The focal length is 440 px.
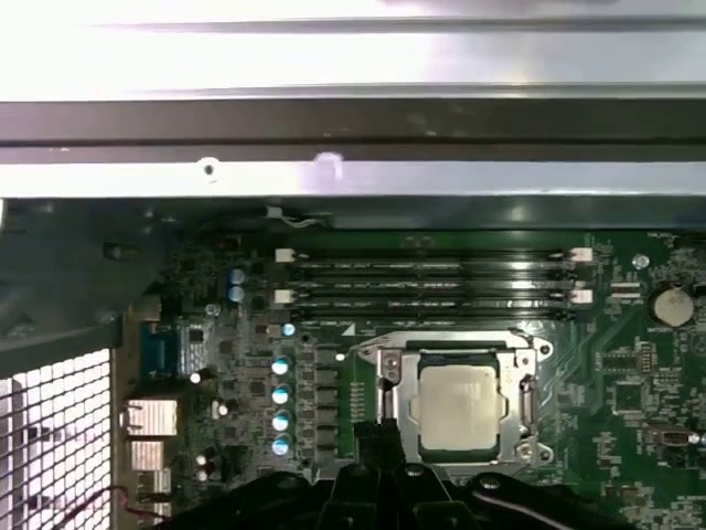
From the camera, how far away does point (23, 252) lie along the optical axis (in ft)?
0.339

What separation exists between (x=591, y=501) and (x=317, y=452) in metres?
0.148

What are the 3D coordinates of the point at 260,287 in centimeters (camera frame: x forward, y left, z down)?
(23.2, 4.8, 1.0)

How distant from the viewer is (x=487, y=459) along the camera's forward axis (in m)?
0.224

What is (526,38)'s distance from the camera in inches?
10.12

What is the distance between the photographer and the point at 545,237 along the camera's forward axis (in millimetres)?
229

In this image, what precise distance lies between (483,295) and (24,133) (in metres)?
0.201

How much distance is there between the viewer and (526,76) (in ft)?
0.845

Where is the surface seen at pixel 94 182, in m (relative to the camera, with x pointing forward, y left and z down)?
(0.084, 0.050, -0.017)

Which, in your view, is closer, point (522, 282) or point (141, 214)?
point (141, 214)

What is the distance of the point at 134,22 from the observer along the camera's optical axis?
25.7 centimetres

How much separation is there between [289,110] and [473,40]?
0.221 metres

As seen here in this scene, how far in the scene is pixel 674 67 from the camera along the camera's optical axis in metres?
0.257

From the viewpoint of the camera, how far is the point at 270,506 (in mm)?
95

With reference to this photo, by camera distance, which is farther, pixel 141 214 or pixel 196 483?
pixel 196 483

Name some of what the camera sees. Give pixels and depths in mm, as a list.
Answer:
- green board (629, 375): 231 mm
- chip (456, 405): 223 mm

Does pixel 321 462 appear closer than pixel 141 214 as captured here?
No

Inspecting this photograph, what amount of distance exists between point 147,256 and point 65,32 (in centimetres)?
18.3
